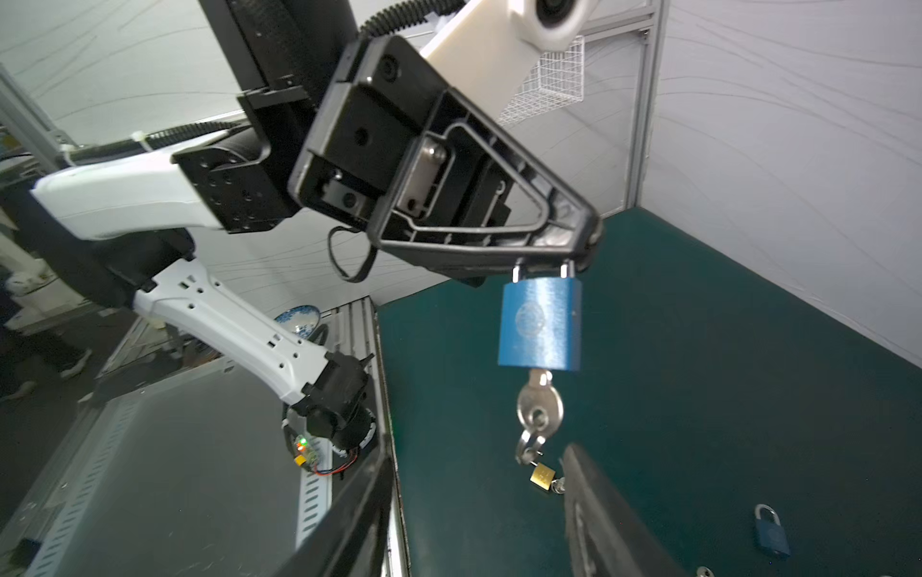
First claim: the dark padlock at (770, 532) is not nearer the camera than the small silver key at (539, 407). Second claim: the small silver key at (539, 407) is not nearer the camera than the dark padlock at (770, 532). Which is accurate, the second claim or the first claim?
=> The first claim.
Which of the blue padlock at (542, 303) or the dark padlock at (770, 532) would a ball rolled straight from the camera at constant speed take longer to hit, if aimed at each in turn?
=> The dark padlock.
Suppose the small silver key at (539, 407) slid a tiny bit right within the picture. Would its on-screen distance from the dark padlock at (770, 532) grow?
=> No.
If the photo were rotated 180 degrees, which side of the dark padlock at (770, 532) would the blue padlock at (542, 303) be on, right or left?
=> Right.
